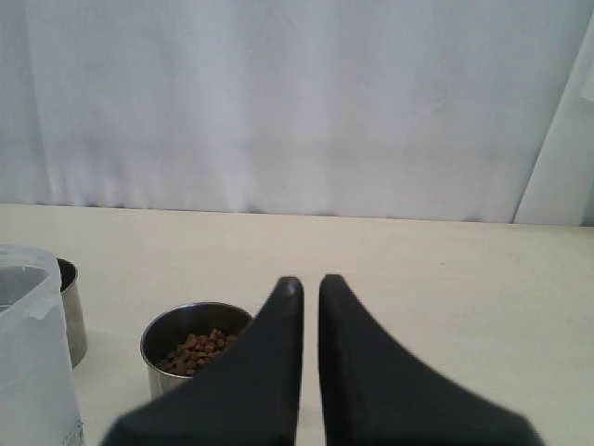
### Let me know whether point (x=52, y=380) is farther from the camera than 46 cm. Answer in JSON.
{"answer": false}

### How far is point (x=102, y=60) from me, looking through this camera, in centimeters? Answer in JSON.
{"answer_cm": 64.7}

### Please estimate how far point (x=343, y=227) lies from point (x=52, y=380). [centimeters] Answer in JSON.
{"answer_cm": 51.6}

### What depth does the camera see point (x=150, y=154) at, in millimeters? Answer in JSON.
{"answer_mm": 708}

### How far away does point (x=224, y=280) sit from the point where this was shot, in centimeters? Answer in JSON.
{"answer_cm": 56.5}

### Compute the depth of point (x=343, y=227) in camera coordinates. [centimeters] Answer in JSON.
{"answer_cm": 72.0}

